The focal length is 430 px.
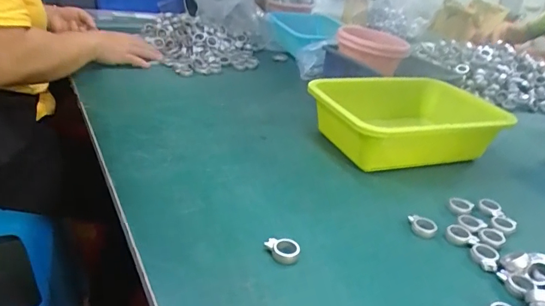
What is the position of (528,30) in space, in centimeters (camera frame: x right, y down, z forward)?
(83.3, -39.7, 138.1)

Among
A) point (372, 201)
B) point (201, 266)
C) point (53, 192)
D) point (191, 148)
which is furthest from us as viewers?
point (53, 192)

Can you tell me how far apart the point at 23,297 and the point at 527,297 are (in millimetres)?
1268

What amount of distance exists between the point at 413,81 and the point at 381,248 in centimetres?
37.9

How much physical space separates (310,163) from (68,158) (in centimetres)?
42.7

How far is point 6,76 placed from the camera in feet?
2.130

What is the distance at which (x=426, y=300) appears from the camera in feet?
1.230

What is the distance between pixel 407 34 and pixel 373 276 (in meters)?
1.165

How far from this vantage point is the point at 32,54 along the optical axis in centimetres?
61.9

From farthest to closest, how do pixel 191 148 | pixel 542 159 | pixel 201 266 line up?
pixel 542 159, pixel 191 148, pixel 201 266

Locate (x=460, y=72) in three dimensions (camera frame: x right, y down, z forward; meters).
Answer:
(0.402, -0.172, 0.909)

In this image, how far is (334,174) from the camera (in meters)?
0.575

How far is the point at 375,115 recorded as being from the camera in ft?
2.450

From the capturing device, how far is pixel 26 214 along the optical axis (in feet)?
2.675

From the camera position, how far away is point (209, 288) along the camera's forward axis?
0.363 m

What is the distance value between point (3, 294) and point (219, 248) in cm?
109.7

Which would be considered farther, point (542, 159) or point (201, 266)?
point (542, 159)

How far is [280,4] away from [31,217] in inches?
36.62

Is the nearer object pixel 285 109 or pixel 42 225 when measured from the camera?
pixel 285 109

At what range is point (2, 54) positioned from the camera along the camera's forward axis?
2.022 ft

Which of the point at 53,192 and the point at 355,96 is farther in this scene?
the point at 53,192

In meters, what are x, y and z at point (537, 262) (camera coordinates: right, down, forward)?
(0.257, 0.106, 0.412)

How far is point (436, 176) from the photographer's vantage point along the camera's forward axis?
590 mm
